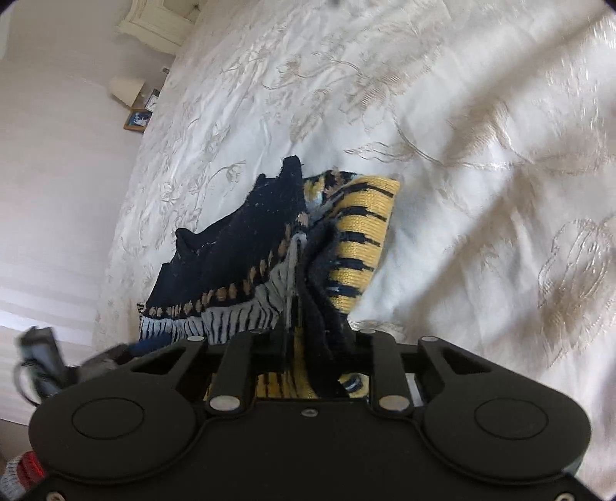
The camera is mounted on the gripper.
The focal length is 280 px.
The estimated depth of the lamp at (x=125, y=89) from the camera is 51.5 inches.
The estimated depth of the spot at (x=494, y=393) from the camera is 2.0 inches.
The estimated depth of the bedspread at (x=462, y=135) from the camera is 5.4 inches.
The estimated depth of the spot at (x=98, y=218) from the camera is 51.8 inches.
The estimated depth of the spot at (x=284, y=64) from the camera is 12.1 inches.
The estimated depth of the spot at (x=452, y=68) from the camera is 5.8 inches.
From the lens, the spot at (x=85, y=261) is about 47.9 inches away.
